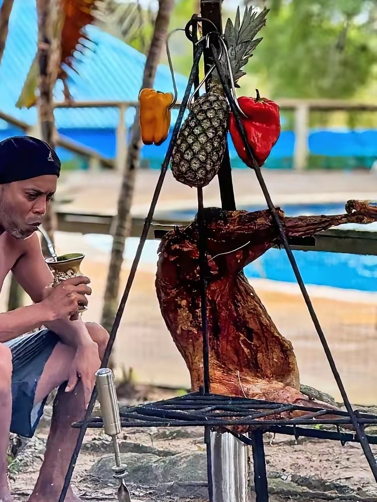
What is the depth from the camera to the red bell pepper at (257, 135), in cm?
683.2
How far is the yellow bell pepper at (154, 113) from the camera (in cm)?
680.9
